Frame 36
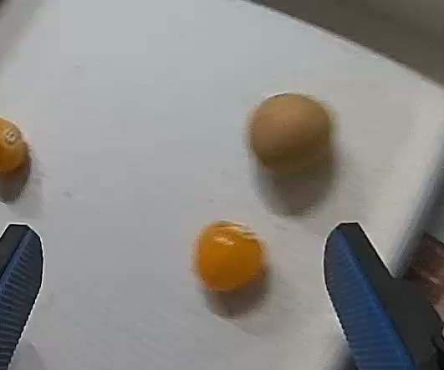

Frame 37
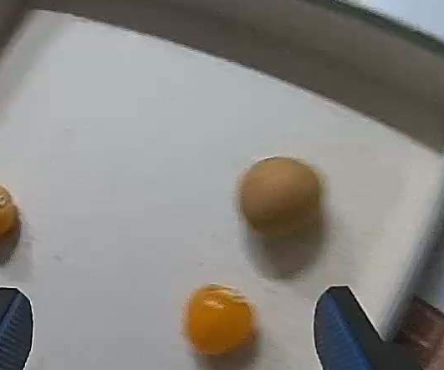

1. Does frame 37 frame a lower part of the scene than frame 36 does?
no
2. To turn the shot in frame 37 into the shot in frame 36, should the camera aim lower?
yes
